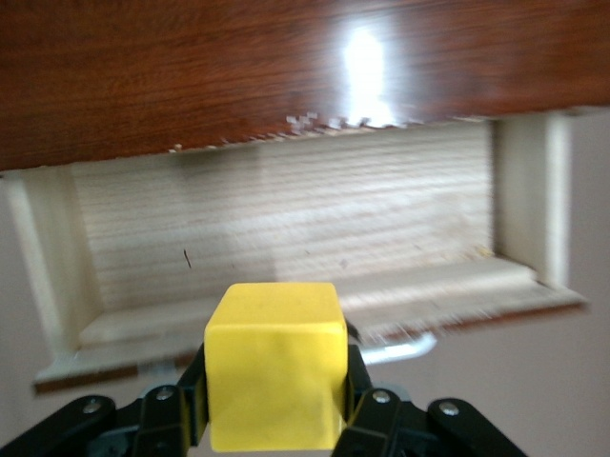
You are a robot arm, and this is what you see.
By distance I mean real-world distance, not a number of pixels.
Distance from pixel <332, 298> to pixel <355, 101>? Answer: 0.091 m.
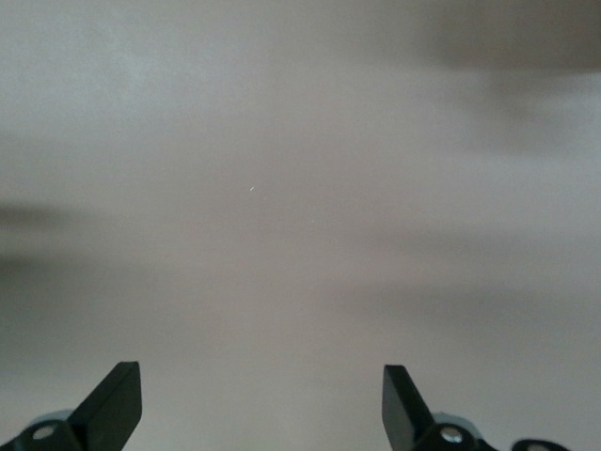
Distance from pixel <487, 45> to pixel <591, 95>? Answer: 0.145 m.
